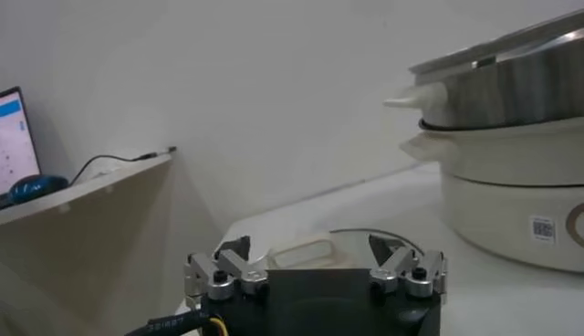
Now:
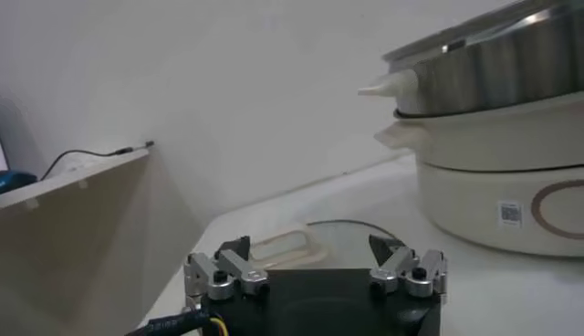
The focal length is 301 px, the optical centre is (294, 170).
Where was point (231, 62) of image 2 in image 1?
[253, 70]
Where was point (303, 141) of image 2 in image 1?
[323, 148]
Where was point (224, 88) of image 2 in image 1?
[245, 95]
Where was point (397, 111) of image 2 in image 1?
[423, 123]
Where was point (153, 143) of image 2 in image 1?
[176, 149]
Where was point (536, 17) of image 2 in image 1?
[574, 35]
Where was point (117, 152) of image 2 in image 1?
[141, 158]
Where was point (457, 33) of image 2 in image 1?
[488, 49]
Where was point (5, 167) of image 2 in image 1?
[37, 171]
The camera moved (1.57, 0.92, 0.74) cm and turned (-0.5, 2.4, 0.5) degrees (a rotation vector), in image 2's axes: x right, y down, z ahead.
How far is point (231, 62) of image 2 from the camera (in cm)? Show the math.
In image 1: (253, 70)
Lens distortion: small
Without the rotation = (253, 70) rotated by (0.5, -2.4, -0.5) degrees = (239, 67)
Parallax in x = 239 - 231 = 8 px, too small to triangulate
Estimated depth ≈ 65.5 cm
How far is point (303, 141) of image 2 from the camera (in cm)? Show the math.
In image 1: (323, 148)
Lens distortion: small
Without the rotation = (323, 148) rotated by (0.5, -2.4, -0.5) degrees = (310, 145)
Parallax in x = 310 - 303 = 7 px, too small to triangulate
Estimated depth ≈ 69.5 cm
